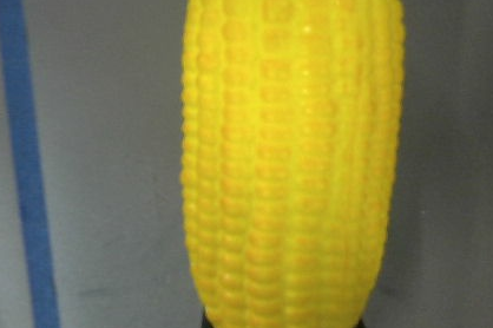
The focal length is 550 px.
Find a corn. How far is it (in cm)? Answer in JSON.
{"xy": [295, 30], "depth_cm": 11.6}
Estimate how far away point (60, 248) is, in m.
0.209
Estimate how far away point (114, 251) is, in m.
0.209
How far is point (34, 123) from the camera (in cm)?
20.2
